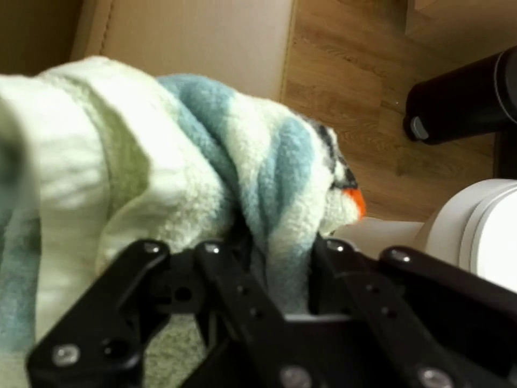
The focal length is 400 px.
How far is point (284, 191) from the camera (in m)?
0.137
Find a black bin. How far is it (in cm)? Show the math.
Pixel: (473, 94)
Edge pixels: (467, 64), (481, 134)
Size in pixels = √((481 − 467)² + (134 − 64)²) = 71 px
Real size ≈ 19.4 cm
Depth = focal length × real size / size in pixels = 400 × 19.4 / 71 = 109.3 cm
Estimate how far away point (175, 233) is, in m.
0.148
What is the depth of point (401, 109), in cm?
121.0
